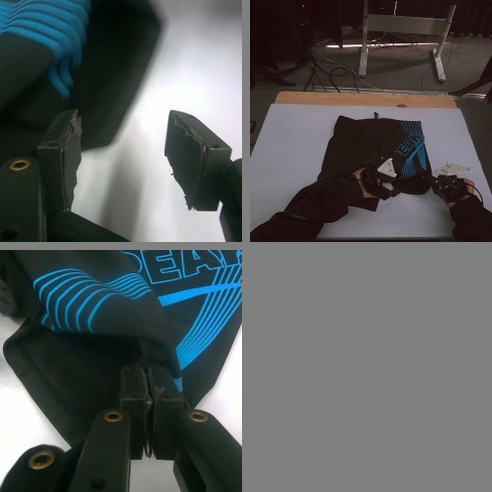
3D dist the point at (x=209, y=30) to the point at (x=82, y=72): 11.4 centimeters
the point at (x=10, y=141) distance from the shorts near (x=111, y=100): 6.5 centimeters
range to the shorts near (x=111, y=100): 14.0 centimeters
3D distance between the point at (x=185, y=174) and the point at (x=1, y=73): 9.9 centimeters
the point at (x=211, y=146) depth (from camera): 7.3 centimeters
